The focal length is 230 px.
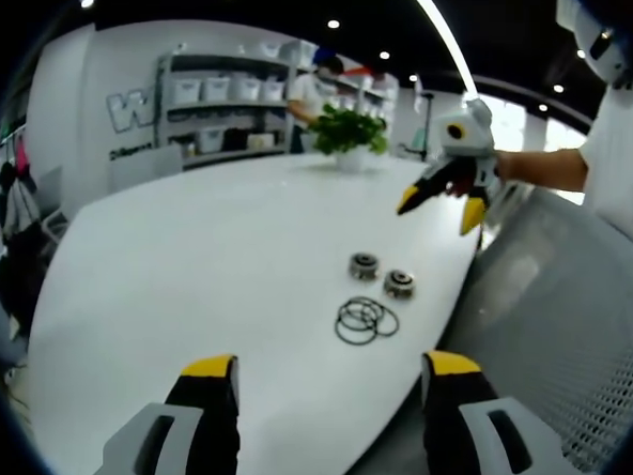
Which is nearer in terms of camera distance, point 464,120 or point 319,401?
point 319,401

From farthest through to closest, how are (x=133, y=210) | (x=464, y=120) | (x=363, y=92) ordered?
1. (x=363, y=92)
2. (x=133, y=210)
3. (x=464, y=120)

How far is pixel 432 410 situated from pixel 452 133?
0.304 meters

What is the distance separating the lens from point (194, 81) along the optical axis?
1.497 meters

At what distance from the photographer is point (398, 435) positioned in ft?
0.401

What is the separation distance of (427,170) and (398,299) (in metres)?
0.190

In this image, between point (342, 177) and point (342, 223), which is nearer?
point (342, 223)

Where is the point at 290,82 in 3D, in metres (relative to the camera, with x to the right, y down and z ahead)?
(-0.314, -1.778, 2.166)

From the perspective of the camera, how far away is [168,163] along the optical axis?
3.284 feet

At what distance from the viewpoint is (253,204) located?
53.2cm

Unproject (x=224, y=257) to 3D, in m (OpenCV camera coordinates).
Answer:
(-0.140, 0.028, 0.323)

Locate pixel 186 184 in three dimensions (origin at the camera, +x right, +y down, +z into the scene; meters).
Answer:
(-0.489, -0.205, 0.742)

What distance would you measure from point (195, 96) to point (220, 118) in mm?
733

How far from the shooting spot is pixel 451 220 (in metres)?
0.520

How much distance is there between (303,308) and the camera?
241 mm

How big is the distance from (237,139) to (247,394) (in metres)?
2.582

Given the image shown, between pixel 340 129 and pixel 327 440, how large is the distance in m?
0.951

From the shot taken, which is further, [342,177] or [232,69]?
[232,69]

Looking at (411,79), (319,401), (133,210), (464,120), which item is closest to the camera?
(319,401)

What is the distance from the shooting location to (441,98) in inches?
151.54

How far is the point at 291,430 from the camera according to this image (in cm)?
12.1

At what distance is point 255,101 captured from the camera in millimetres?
1995

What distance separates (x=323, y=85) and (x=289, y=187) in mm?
1415
